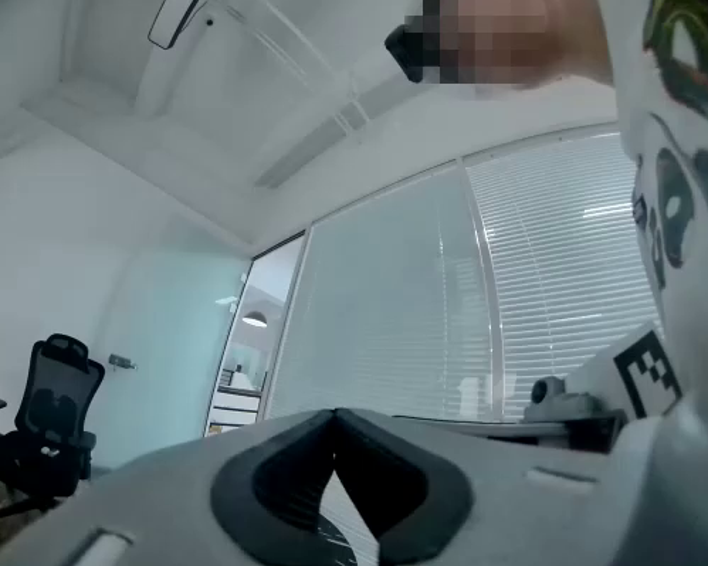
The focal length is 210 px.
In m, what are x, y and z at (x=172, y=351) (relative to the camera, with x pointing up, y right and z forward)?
(-0.543, -1.519, 1.376)

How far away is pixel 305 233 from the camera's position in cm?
164.3

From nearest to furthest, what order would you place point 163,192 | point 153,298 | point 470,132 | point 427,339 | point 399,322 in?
point 427,339 → point 399,322 → point 470,132 → point 153,298 → point 163,192

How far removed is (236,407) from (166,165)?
2712 millimetres

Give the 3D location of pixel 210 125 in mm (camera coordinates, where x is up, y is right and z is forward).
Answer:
(1829, -1543, 1844)

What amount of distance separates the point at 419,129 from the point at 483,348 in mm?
1566

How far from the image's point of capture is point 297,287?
1399mm

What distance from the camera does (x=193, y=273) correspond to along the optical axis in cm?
166.5

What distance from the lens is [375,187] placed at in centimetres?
135.2

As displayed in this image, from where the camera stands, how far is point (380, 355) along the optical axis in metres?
0.840

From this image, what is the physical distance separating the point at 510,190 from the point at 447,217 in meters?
0.309

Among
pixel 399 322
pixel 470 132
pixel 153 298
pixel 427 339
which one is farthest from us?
pixel 153 298

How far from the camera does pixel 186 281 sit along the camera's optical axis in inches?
62.92

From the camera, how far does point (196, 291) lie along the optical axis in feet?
5.458

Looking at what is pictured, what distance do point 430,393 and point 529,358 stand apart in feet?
1.122

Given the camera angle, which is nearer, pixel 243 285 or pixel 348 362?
pixel 348 362

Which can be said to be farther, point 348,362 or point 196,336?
point 196,336

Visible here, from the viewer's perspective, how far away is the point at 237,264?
207.4 centimetres

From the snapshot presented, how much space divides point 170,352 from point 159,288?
21.81 inches

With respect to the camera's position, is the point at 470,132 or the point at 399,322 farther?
the point at 470,132

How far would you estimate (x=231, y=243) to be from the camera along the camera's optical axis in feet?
6.742

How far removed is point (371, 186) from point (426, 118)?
2.544ft

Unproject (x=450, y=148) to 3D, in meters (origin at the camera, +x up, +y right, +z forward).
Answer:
(0.815, 0.584, 1.157)
